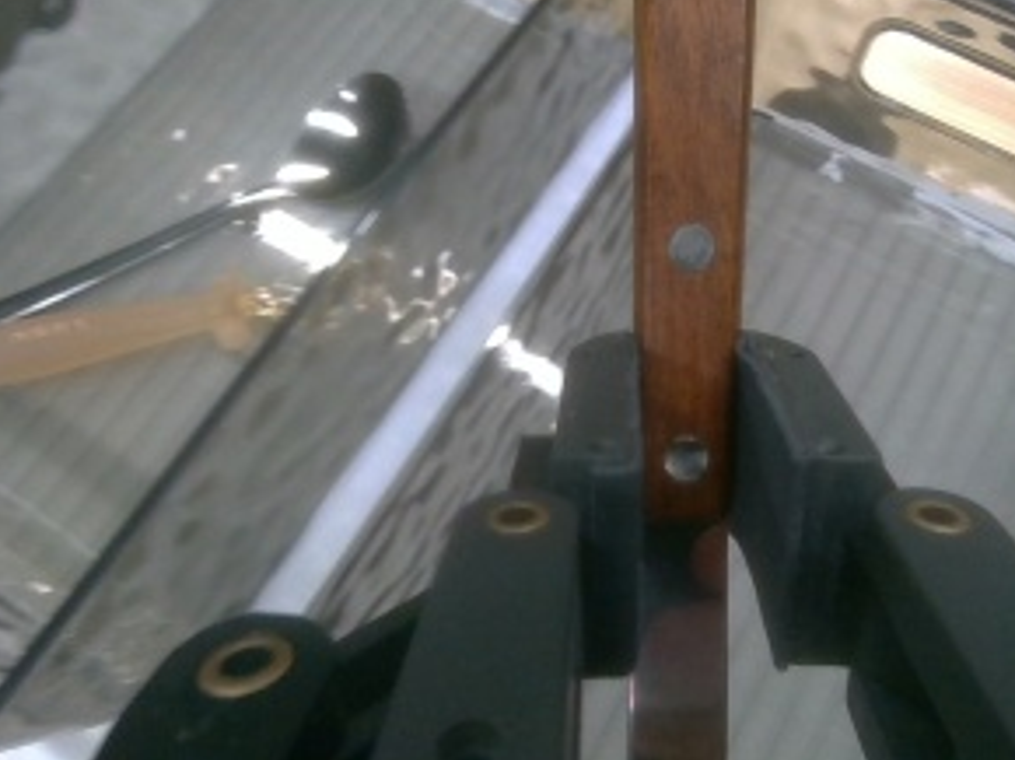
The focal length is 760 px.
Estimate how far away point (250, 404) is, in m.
0.16
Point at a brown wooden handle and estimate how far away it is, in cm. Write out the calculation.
Position in the image: (684, 187)
Edges: (638, 221), (743, 222)
Size in pixels = √((743 - 638)² + (222 - 221)²) = 105 px
Physical size ≈ 1.1 cm
Distance from the camera = focal length × physical size / size in pixels = 760 × 1.1 / 105 = 8.0 cm
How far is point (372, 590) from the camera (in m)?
0.16
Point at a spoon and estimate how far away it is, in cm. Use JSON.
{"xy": [355, 131], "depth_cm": 23.3}
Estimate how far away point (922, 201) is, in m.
0.25
